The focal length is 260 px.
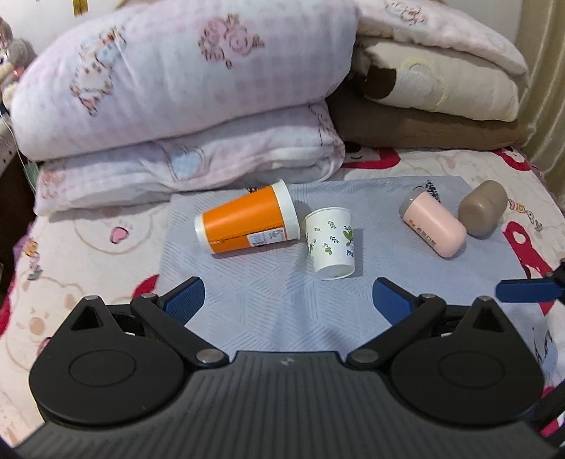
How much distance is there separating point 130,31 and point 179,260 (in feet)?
1.163

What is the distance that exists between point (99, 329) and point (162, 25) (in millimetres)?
374

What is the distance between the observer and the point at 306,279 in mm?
345

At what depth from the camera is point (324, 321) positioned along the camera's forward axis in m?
0.306

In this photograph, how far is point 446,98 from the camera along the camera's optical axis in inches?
17.71

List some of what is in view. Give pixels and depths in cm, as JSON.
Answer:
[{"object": "paper cup", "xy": [331, 243], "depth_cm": 31.8}]

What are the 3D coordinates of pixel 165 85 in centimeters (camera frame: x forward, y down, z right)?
(29.5, -17.9, -16.1)

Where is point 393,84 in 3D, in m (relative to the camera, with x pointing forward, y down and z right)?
(0.425, -0.255, 0.205)

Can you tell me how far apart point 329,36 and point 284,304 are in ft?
1.185

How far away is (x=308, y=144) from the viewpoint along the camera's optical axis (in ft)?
1.325

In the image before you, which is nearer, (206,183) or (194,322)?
(194,322)

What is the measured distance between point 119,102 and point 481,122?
79.7 centimetres

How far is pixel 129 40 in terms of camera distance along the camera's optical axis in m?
0.257

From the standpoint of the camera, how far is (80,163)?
1.154ft

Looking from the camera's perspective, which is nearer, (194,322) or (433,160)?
(194,322)

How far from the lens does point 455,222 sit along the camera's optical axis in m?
0.332

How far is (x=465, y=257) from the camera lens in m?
0.355
